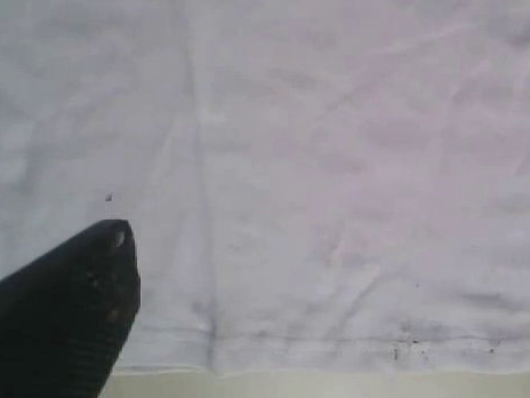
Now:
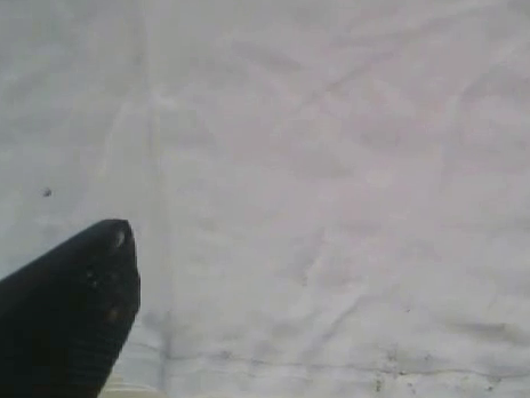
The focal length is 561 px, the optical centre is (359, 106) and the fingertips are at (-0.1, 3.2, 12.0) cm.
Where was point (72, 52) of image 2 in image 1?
[132, 78]
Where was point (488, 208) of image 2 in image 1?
[479, 194]
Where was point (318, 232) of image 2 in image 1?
[338, 221]
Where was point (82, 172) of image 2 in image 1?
[140, 178]
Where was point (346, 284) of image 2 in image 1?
[364, 264]
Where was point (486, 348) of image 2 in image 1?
[485, 315]
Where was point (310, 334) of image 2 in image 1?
[334, 312]
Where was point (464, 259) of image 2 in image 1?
[462, 238]
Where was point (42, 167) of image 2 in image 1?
[108, 175]
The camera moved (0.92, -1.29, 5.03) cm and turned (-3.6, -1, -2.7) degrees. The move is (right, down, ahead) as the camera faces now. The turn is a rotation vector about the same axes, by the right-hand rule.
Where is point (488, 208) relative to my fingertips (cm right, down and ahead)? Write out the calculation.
Same point in image 1: (479, 194)
Lens distortion: small
With the camera's turn undone = (479, 194) rotated by (3.6, 1, 2.7) degrees = (485, 164)
Shift in y = 164 - 208 = -44 px
Pixels from centre = 164 - 106 = 58 px
Depth = (focal length * move down - pixels from centre * move ahead) / shift = (561 * (-1.29) - 58 * 5.03) / (-44) = (-723.69 - 291.74) / (-44) = -1015.43 / (-44) = 23.1 cm
Right of the camera = (x - centre x) * depth / focal length = (488 - 359) * 23.1 / 561 = 5.3 cm
Down from the camera = (y - centre y) * depth / focal length = (208 - 106) * 23.1 / 561 = 4.2 cm
From the fingertips = (right, down, depth) - fingertips = (5.3, 4.2, 23.1) - (-0.1, 3.2, 12.0) = (5.4, 1.0, 11.1) cm
Would the fingertips close on that exact spot? no
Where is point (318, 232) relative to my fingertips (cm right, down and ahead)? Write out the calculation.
Same point in image 1: (338, 221)
Lens distortion: small
With the camera's turn undone = (338, 221) rotated by (3.6, 1, 2.7) degrees = (343, 184)
Shift in y = 184 - 232 = -48 px
Pixels from centre = 184 - 106 = 78 px
Depth = (focal length * move down - pixels from centre * move ahead) / shift = (561 * (-1.29) - 78 * 5.03) / (-48) = (-723.69 - 392.34) / (-48) = -1116.03 / (-48) = 23.3 cm
Right of the camera = (x - centre x) * depth / focal length = (318 - 359) * 23.3 / 561 = -1.7 cm
Down from the camera = (y - centre y) * depth / focal length = (232 - 106) * 23.3 / 561 = 5.2 cm
From the fingertips = (right, down, depth) - fingertips = (-1.7, 5.2, 23.3) - (-0.1, 3.2, 12.0) = (-1.6, 2.0, 11.3) cm
Would the fingertips close on that exact spot? no
